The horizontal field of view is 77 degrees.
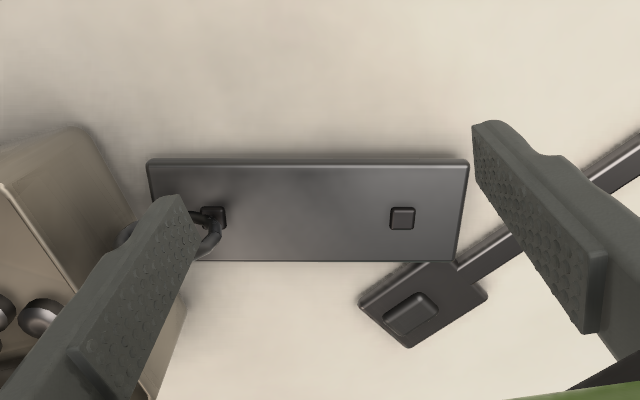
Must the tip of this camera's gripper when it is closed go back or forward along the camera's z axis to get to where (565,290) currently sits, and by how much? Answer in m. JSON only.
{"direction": "back", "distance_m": 0.059}

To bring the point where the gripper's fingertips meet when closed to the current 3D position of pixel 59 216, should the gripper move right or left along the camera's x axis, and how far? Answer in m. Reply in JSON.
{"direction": "left", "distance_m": 0.099}

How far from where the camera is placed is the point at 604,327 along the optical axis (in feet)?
0.26

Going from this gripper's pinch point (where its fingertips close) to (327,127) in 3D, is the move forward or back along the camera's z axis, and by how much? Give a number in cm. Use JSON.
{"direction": "forward", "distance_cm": 4.1}

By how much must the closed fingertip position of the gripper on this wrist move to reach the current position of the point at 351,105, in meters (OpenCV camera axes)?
(0.012, -0.038, 0.037)

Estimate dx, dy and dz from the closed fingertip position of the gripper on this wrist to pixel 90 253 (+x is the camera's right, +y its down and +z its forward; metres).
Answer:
(-0.094, 0.026, 0.016)

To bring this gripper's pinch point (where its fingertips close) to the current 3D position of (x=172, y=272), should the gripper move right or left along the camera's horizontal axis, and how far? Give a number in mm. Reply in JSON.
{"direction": "left", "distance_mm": 50}

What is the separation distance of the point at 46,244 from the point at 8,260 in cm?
9.6

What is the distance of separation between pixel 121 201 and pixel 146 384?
0.08 metres

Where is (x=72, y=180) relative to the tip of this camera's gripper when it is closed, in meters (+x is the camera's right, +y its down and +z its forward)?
(-0.101, -0.003, 0.017)

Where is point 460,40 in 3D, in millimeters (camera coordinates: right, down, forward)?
(60, -68, 172)

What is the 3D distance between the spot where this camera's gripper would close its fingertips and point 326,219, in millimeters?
51

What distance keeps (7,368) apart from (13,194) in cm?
16.1

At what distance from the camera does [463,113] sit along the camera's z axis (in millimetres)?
186

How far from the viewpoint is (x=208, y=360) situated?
10.01 inches

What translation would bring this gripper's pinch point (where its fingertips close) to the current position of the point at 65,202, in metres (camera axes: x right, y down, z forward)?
(-0.100, 0.005, 0.010)

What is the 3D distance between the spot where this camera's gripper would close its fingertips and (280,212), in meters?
0.05

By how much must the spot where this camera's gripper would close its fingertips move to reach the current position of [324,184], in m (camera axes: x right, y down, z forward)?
(0.000, -0.003, 0.041)

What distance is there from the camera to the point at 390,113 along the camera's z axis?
0.607ft

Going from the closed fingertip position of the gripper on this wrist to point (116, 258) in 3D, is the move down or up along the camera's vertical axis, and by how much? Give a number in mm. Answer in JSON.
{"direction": "down", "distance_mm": 21}
